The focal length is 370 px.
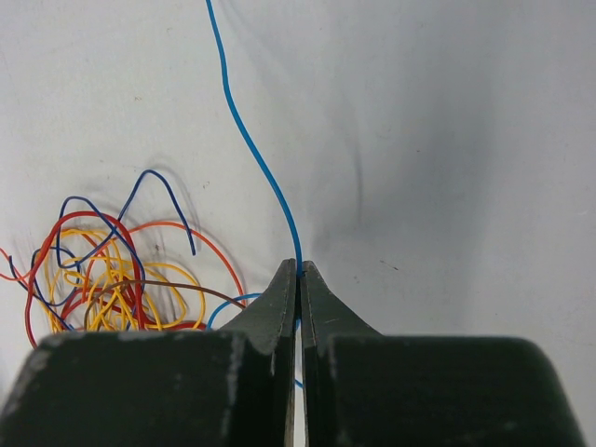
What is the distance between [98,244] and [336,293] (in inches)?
7.08

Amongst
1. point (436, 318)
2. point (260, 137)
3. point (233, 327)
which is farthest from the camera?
point (260, 137)

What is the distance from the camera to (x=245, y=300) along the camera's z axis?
194mm

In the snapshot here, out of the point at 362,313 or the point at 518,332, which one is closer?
the point at 518,332

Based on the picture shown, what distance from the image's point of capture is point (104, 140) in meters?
0.23

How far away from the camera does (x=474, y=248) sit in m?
0.13

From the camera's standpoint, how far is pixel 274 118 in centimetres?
16.2

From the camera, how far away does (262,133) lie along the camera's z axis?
167mm

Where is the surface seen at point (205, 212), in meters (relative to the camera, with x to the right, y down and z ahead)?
(-0.052, -0.007, 0.195)

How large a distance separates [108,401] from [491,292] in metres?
0.13

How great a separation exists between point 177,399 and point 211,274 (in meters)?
0.18

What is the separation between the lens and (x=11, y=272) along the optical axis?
1.096 feet

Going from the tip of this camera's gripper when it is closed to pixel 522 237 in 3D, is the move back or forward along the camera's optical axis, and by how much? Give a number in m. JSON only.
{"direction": "back", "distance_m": 0.025}

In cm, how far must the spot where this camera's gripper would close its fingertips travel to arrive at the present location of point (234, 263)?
5.6

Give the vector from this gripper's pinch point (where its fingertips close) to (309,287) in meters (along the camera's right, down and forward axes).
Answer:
(0.003, 0.001, -0.041)

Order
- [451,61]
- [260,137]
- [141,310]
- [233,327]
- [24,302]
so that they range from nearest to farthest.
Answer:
1. [233,327]
2. [451,61]
3. [260,137]
4. [141,310]
5. [24,302]

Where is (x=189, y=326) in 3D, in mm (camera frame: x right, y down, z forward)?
(-68, 61, 220)

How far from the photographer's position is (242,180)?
17.8 centimetres

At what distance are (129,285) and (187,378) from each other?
0.23 m

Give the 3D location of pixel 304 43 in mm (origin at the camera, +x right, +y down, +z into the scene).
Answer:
(1, -75, 148)

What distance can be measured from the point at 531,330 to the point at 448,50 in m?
0.10

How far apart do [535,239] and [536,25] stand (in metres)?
0.07

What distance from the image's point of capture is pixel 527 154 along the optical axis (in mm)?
118

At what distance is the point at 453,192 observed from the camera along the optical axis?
13.2cm

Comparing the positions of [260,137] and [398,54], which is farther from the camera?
[260,137]

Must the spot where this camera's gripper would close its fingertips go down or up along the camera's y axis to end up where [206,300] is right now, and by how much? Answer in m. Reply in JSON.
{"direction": "down", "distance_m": 0.026}

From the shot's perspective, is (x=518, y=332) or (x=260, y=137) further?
(x=260, y=137)
